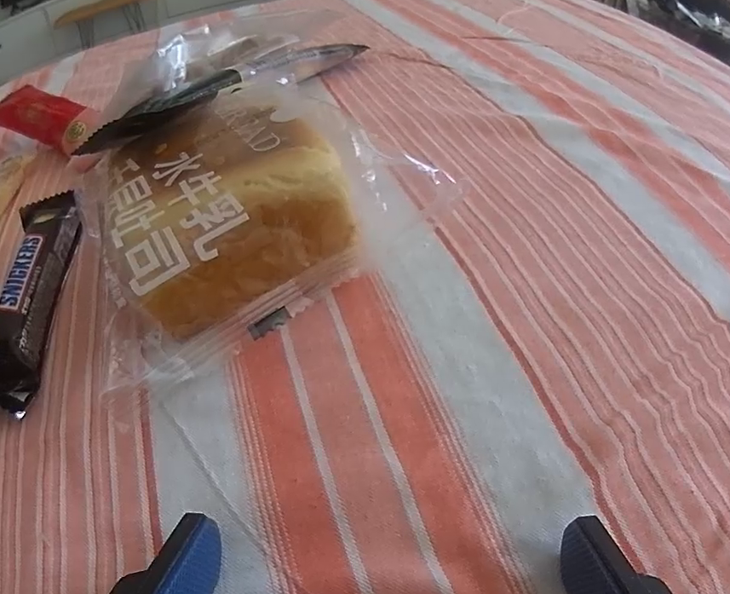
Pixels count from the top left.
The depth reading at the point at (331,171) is 6.1 in.
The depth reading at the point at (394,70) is 12.7 in.
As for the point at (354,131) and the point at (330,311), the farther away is the point at (354,131).
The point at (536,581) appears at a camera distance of 4.1 in.
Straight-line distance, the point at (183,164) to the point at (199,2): 106.0 in.
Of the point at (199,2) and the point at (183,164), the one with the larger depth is the point at (199,2).
